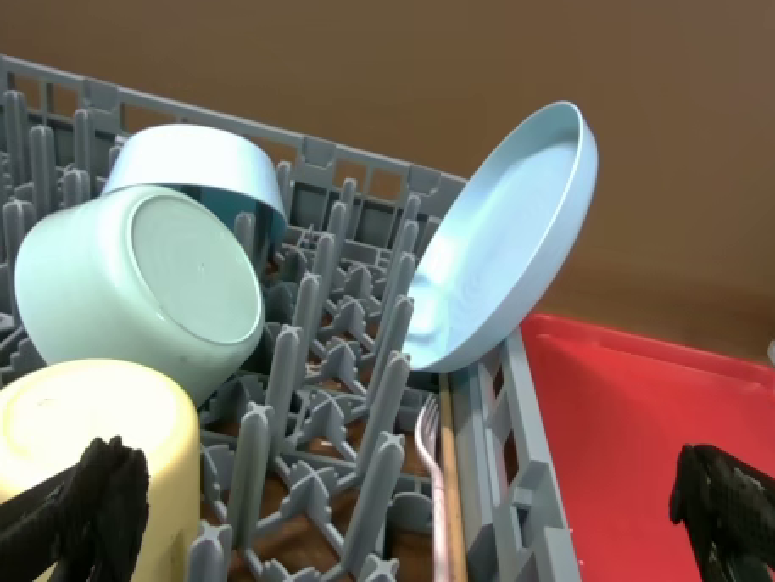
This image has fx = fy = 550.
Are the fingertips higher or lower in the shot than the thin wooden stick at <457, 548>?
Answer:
The fingertips are higher in the shot.
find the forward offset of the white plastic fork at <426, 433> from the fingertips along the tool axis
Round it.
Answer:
17 centimeters from the fingertips.
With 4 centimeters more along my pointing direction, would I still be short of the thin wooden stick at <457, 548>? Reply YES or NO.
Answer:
YES
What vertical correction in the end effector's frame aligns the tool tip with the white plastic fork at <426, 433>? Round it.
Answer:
Shift 14 centimeters down.
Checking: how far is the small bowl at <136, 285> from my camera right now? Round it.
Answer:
Looks like 22 centimeters.
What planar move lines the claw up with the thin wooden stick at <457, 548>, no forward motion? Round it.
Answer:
Move 2 centimeters right and 14 centimeters down.
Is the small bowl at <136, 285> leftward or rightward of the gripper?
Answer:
Hmm, left.
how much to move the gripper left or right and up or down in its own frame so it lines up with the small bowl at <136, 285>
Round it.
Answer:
You'd move 11 centimeters left and 3 centimeters down.
